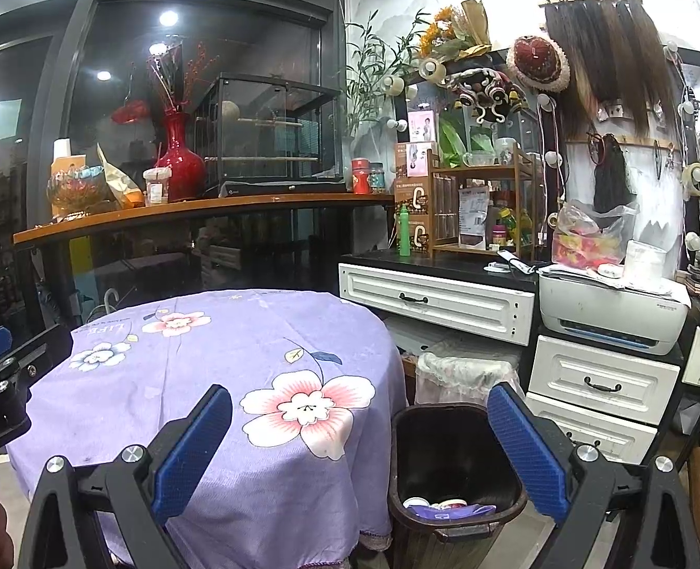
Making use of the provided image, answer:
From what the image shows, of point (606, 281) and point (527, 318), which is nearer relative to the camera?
point (606, 281)

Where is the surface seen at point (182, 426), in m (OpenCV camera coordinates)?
(-0.054, 0.045, 0.085)

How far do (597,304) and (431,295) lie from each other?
51.0cm

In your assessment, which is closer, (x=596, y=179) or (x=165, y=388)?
(x=165, y=388)

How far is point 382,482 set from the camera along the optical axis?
36.3 centimetres

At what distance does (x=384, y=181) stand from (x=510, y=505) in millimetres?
1360

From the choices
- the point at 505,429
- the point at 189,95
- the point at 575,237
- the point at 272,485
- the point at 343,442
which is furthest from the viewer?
the point at 189,95

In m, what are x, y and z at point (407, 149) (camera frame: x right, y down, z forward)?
(0.237, -0.567, 1.241)

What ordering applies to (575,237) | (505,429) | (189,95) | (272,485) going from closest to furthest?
(505,429)
(272,485)
(575,237)
(189,95)

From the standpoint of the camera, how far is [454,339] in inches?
43.20

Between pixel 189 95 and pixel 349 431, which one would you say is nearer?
pixel 349 431

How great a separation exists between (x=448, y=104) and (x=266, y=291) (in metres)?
1.078

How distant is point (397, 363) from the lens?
488 mm

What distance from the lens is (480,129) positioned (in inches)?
46.95

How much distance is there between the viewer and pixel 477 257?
3.494 feet

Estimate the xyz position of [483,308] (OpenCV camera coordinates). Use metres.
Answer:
(0.373, 0.066, 0.839)

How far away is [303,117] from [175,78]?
78.4 centimetres

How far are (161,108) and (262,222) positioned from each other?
4.223 ft

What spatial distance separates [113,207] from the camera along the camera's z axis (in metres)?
0.809

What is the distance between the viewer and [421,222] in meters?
1.256

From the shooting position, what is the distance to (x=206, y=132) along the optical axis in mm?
1151

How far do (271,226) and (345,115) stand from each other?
41.07 inches

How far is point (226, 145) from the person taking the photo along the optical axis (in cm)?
106.9
